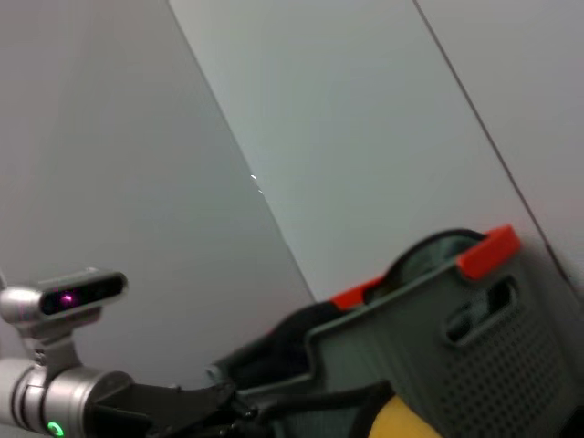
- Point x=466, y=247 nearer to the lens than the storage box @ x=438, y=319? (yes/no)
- no
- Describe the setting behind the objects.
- The background is made of plain, pale grey-white panels with thin dark seams.
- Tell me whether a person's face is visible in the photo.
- No, no face is visible.
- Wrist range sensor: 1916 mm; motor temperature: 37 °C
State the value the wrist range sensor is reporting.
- The wrist range sensor is reporting 1916 mm.
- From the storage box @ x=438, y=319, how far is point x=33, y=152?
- The distance is about 63.9 cm.
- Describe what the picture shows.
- A tilted view shows a grey plastic basket with red parts and dark items in it, next to a silver robotic device with a small camera and a green light, against pale panels.
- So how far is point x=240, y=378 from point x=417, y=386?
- Around 24.3 cm.
